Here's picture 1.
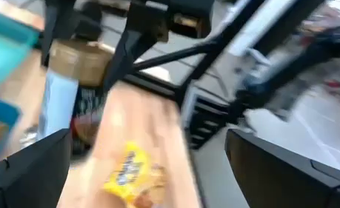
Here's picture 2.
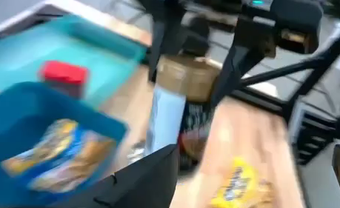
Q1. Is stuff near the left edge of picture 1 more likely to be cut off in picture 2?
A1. no

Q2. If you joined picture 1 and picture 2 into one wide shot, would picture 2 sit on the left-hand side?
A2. yes

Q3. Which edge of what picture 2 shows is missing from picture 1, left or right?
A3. left

